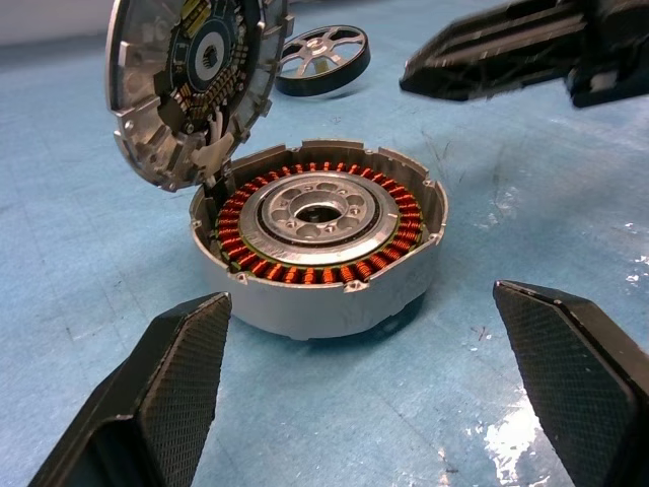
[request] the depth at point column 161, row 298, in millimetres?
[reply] Roughly 157 mm from the viewpoint.
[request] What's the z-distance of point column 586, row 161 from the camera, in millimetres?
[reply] It's 224 mm away.
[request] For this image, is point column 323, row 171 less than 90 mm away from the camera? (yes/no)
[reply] No.
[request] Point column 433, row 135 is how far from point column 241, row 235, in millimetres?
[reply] I'd say 160 mm.
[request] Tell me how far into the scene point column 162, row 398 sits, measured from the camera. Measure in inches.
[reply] Looks like 2.6 in.
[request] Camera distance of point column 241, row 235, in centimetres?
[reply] Point column 241, row 235 sits about 14.2 cm away.
